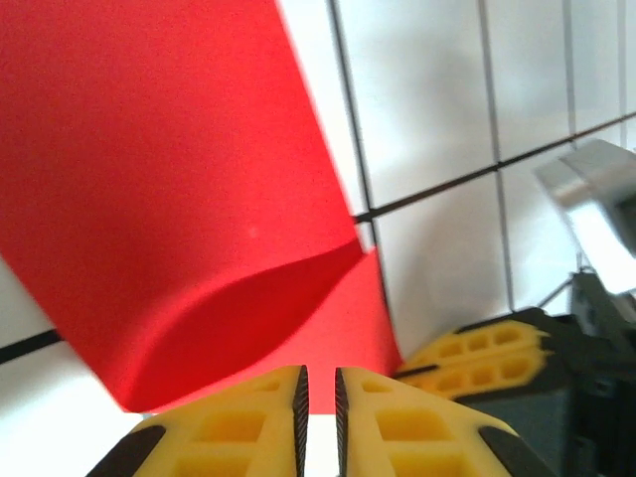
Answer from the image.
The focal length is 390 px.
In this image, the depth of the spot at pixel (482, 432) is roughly 6.2 centimetres.
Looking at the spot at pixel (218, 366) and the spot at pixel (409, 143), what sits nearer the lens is the spot at pixel (218, 366).
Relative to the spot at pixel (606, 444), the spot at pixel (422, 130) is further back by 4.7 centimetres.
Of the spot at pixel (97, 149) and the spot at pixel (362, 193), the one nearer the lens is the spot at pixel (97, 149).
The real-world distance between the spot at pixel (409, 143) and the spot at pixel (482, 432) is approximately 13.3 centimetres.
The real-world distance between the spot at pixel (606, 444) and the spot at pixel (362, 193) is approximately 12.0 centimetres.
